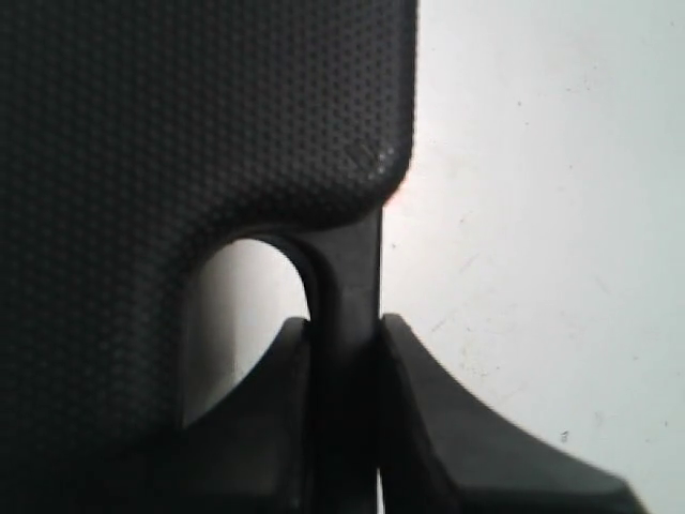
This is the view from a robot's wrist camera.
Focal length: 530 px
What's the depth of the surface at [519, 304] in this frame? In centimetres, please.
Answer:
18.9
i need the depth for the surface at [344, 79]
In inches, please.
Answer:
2.9
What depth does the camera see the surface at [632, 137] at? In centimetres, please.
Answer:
21.3
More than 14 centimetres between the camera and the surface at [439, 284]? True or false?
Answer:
True.
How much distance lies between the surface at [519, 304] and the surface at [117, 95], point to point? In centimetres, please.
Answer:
15.8
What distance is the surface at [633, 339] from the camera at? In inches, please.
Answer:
8.5
